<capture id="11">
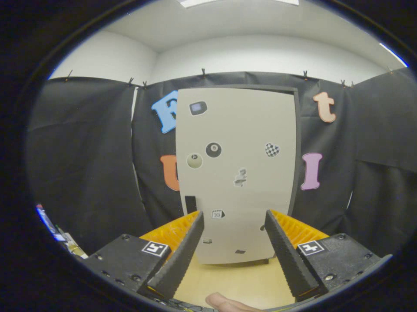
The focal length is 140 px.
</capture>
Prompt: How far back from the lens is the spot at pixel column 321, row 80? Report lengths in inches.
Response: 26.7

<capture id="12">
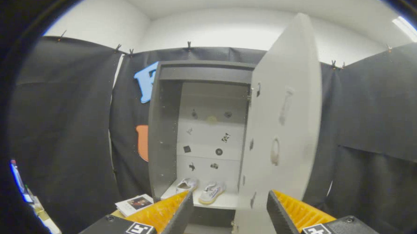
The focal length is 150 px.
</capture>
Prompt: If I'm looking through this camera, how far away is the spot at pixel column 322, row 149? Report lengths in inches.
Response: 31.7

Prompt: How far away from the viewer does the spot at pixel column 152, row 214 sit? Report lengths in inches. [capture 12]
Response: 3.6

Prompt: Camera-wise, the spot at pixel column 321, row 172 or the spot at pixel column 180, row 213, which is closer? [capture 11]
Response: spot at pixel column 321, row 172

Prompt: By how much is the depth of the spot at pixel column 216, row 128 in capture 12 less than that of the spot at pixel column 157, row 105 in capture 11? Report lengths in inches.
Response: 10.3

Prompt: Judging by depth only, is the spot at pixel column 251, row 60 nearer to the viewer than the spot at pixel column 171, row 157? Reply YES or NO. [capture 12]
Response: NO

